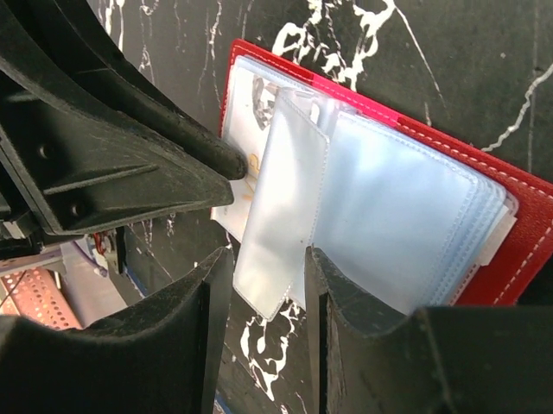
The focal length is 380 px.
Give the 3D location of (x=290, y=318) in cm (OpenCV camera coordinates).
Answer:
(0.8, 6.1, 20.3)

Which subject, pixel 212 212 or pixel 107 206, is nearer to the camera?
pixel 107 206

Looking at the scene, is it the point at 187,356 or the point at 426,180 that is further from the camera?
the point at 426,180

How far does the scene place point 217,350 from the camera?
0.120 metres

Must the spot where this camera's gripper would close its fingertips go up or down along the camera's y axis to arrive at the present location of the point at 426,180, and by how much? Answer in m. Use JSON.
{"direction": "up", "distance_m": 0.027}

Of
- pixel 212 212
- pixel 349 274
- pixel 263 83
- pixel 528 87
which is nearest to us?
pixel 528 87

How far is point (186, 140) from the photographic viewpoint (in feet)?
0.591

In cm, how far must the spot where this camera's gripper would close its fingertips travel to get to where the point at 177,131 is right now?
7.5

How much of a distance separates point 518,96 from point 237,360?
0.235 metres

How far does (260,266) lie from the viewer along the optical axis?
0.556 ft

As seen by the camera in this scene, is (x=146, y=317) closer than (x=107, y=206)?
Yes

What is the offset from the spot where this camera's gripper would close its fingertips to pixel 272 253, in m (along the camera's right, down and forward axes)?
(0.002, 0.001, 0.013)

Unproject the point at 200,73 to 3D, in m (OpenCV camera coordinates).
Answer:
(-0.044, -0.077, 0.219)

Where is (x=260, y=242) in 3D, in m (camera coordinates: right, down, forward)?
(-0.007, 0.016, 0.166)

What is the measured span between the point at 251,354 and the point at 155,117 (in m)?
0.160

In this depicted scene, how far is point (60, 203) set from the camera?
16.8 centimetres

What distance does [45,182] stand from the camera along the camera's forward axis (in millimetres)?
160

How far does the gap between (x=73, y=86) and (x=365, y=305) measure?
0.451 feet

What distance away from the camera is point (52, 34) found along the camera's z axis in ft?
0.540

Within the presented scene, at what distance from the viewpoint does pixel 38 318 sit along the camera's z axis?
0.747m

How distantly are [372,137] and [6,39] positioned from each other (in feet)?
0.436

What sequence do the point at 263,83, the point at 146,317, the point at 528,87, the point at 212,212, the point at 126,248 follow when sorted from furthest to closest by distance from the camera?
the point at 126,248 → the point at 212,212 → the point at 263,83 → the point at 528,87 → the point at 146,317

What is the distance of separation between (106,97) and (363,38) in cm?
11.8

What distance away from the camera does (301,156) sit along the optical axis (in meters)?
0.142

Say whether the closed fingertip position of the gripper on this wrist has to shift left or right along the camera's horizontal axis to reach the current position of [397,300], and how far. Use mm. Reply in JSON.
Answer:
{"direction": "right", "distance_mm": 47}

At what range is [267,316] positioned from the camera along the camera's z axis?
6.93 inches

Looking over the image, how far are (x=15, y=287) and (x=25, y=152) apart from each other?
79.2 cm
